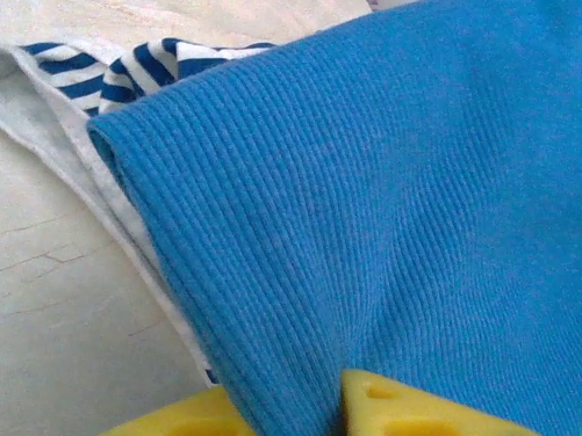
- depth to the spot at (x=454, y=59): 11.5 centimeters
- depth to the spot at (x=34, y=322): 12.2 centimeters
- depth to the spot at (x=501, y=28): 12.6 centimeters
